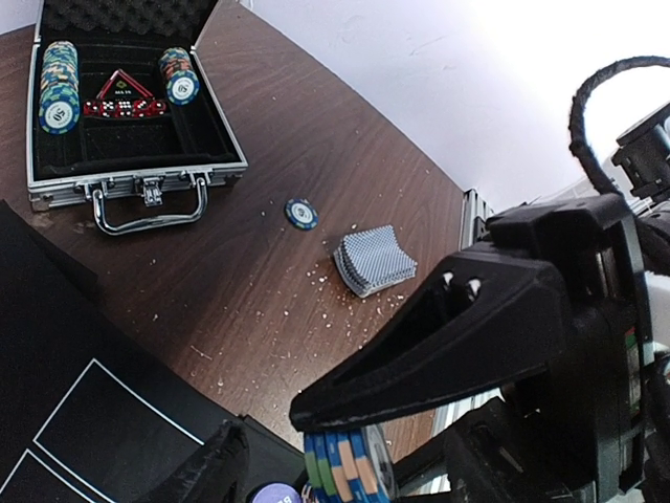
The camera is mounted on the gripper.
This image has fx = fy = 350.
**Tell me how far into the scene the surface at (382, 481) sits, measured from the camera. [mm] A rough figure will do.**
The camera is 85mm from the surface at (382, 481).

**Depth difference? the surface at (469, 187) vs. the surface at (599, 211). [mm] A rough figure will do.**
Around 703mm deeper.

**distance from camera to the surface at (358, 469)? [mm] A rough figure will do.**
It's 78mm away.

